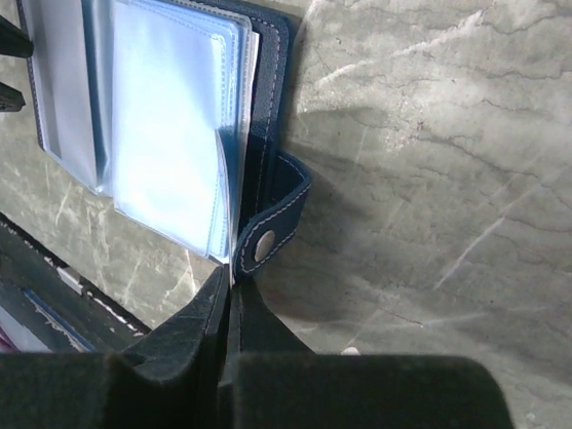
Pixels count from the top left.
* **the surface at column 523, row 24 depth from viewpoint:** 101 mm
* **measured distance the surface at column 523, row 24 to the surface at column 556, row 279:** 63 mm
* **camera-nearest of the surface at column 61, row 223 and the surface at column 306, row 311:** the surface at column 306, row 311
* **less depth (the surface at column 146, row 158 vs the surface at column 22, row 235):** the surface at column 146, row 158
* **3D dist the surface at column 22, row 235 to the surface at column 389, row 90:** 315 mm
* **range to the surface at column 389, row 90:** 124 mm
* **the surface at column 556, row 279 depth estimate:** 118 mm
